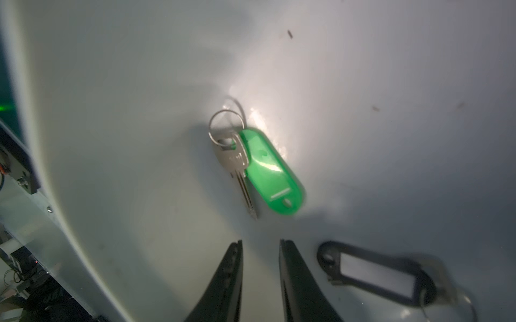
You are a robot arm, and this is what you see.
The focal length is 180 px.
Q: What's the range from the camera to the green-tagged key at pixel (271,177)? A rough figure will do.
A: Around 97 mm
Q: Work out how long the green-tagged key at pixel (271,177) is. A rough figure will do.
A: Around 50 mm
